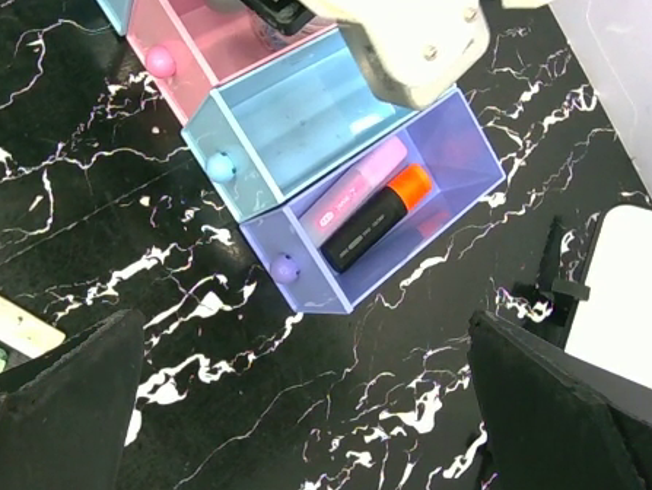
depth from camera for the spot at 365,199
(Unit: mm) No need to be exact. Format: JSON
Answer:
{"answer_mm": 423}
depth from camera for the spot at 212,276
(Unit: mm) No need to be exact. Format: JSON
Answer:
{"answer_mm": 382}
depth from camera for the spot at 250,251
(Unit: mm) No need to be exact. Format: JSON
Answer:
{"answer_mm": 396}
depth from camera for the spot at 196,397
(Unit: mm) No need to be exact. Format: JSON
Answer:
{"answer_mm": 366}
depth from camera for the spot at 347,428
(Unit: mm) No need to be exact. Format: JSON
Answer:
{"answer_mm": 411}
